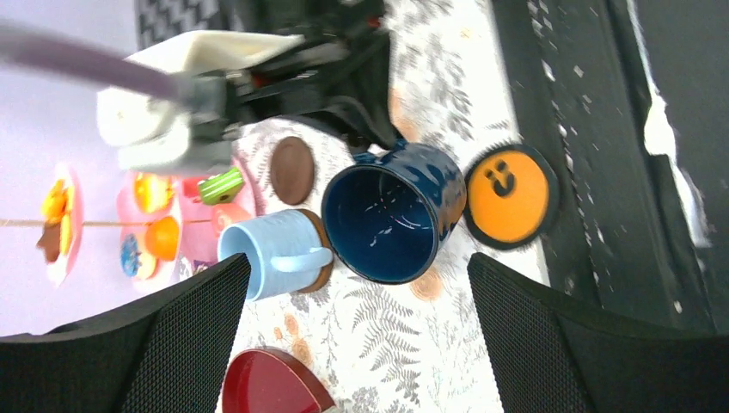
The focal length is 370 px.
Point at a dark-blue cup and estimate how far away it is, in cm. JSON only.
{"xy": [393, 201], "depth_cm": 32.4}
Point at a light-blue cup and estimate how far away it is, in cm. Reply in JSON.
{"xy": [277, 238], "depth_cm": 40.9}
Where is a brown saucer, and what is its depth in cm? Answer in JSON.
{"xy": [292, 158], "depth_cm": 48.4}
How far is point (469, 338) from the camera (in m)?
0.346
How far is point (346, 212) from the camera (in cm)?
29.4
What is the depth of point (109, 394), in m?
0.068
